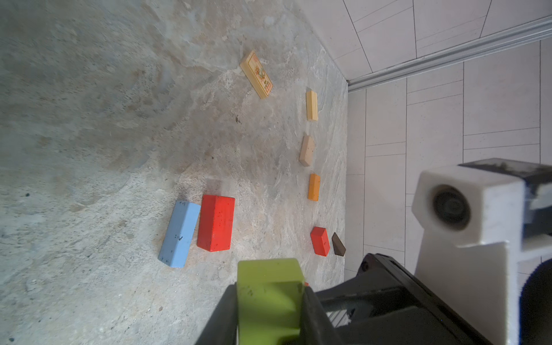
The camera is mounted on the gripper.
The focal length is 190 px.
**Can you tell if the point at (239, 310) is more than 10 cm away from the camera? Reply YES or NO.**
NO.

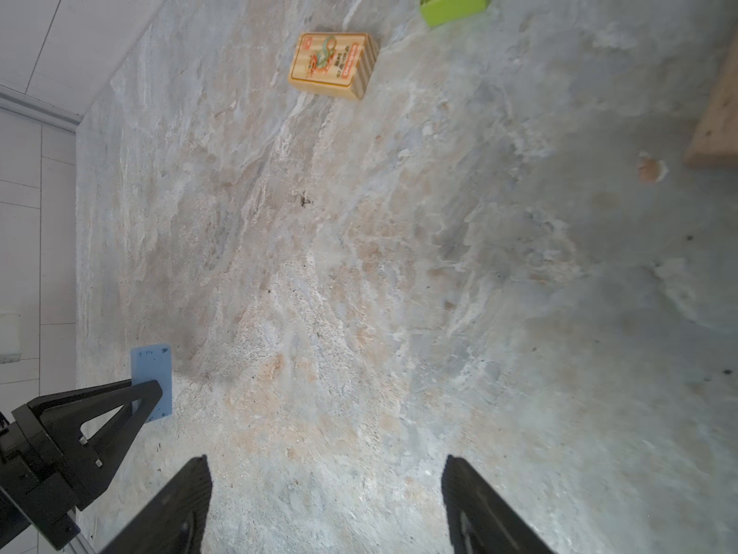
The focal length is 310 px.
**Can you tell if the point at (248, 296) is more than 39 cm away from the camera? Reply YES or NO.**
NO.

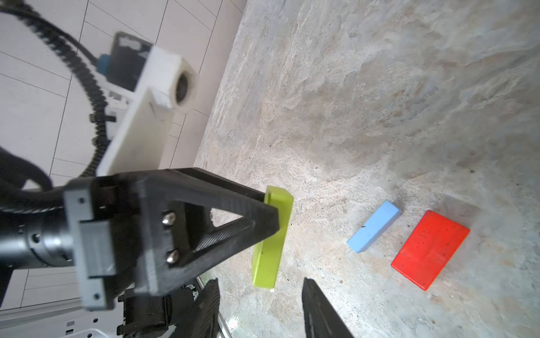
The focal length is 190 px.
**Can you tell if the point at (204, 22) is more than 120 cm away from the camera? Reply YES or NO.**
NO.

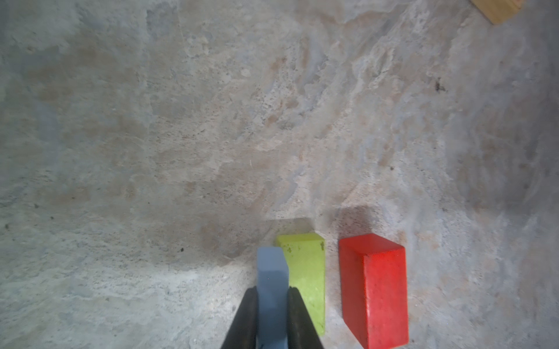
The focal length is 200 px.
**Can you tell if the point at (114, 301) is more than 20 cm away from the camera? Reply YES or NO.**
NO.

